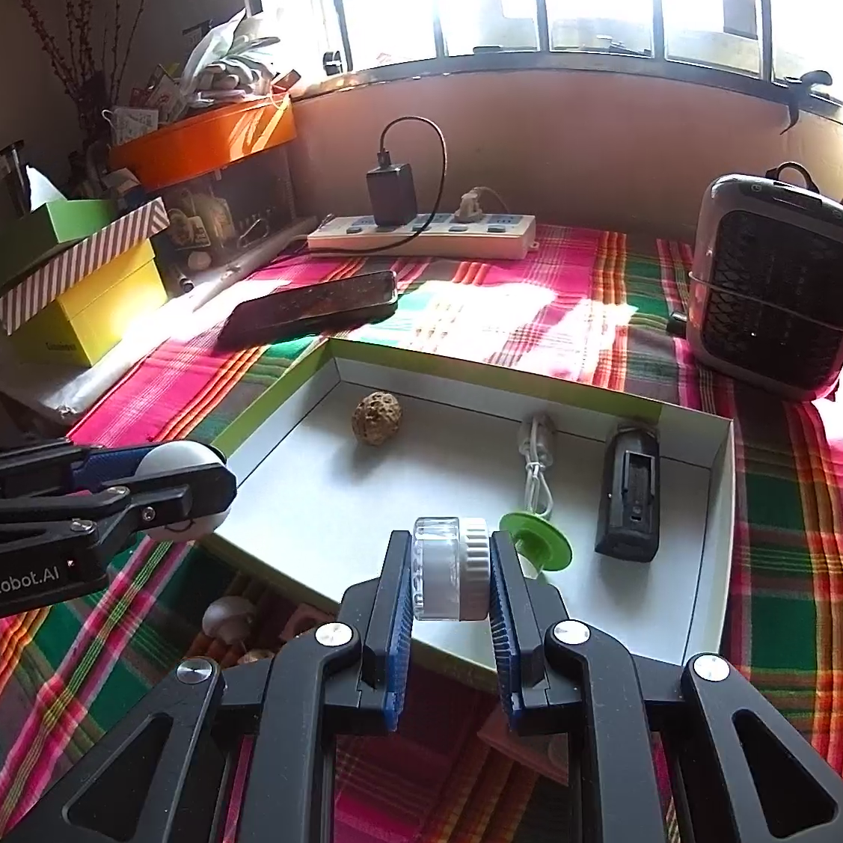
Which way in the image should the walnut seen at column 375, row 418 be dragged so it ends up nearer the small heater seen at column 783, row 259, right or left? Right
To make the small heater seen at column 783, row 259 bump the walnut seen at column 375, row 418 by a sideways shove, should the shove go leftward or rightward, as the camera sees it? Leftward
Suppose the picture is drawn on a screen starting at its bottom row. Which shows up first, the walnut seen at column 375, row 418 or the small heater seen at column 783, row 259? The walnut
